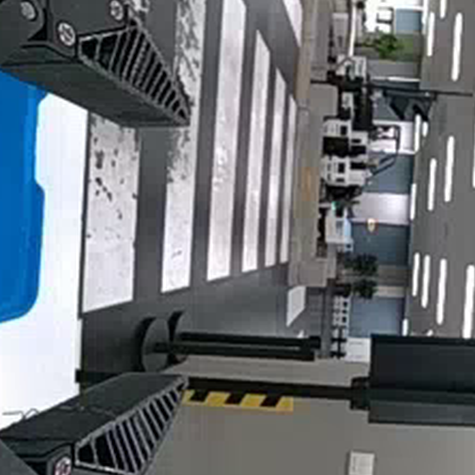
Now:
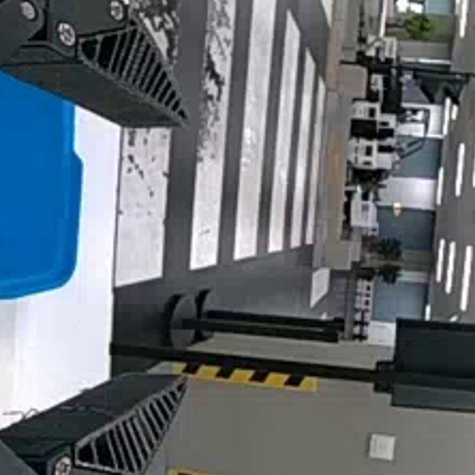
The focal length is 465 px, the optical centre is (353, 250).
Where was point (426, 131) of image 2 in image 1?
[398, 147]
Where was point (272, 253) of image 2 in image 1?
[247, 272]
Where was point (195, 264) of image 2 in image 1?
[167, 286]
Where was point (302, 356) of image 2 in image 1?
[278, 375]
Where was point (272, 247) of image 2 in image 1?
[246, 266]
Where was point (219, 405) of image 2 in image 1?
[194, 430]
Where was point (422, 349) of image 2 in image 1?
[397, 364]
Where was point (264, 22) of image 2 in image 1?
[233, 43]
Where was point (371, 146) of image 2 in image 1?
[343, 163]
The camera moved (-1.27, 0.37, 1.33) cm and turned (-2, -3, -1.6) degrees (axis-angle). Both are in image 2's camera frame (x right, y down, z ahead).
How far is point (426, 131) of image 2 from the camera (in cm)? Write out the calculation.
Match in image 1: (398, 147)
Lens distortion: small
With the camera's turn undone = (398, 147) rotated by (2, 3, 1.6) degrees = (426, 131)
Disparity in x = 426 - 426 = 0 px, too small to triangulate
Estimated depth ≈ 1276.1 cm
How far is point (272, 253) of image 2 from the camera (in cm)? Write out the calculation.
Match in image 1: (247, 272)
Lens distortion: small
With the camera's turn undone = (247, 272) rotated by (2, 3, 1.6) degrees = (272, 253)
Disparity in x = 272 - 272 = 0 px, too small to triangulate
Estimated depth ≈ 447.7 cm
